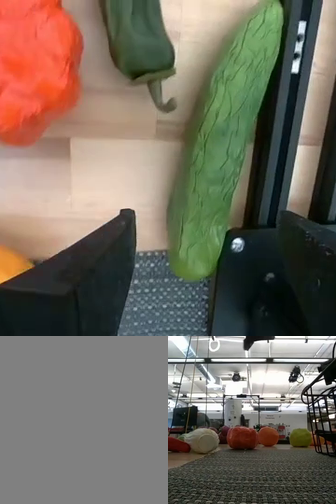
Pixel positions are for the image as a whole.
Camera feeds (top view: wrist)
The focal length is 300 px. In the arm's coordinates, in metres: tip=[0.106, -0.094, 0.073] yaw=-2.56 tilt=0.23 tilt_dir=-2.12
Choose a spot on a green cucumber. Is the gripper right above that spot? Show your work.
Green cucumber: at (221, 154)
Where the gripper would land: (169, 162)
Gap right in the image ~ 0.025 m
Gap up in the image ~ 0.010 m
Image right, in the arm's axes = (cos(yaw), sin(yaw)) = (cos(-2.56), sin(-2.56)) = (-0.836, -0.549)
Image up, in the arm's axes = (-sin(yaw), cos(yaw)) = (0.549, -0.836)
Move = gap right * image right + gap up * image up = 0.025 * (-0.836, -0.549) + 0.010 * (0.549, -0.836) = (-0.015, -0.022) m
Goal = tip + move = (0.106, -0.094) + (-0.015, -0.022) = (0.091, -0.116) m
Length of the move = sqrt((-0.015)**2 + (-0.022)**2) = 0.027 m
Lined up (within 0.02 m)? 0.027 >= 0.02, so no
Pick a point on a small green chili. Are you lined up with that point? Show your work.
Small green chili: at (135, 40)
Where the gripper would land: (169, 162)
Gap right in the image ~ -0.020 m
Gap up in the image ~ 0.067 m
Image right, in the arm's axes = (cos(yaw), sin(yaw)) = (cos(-2.56), sin(-2.56)) = (-0.836, -0.549)
Image up, in the arm's axes = (-sin(yaw), cos(yaw)) = (0.549, -0.836)
Move = gap right * image right + gap up * image up = -0.020 * (-0.836, -0.549) + 0.067 * (0.549, -0.836) = (0.054, -0.045) m
Goal = tip + move = (0.106, -0.094) + (0.054, -0.045) = (0.160, -0.139) m
Length of the move = sqrt(0.054**2 + (-0.045)**2) = 0.070 m
Lined up (within 0.02 m)? 0.070 >= 0.02, so no
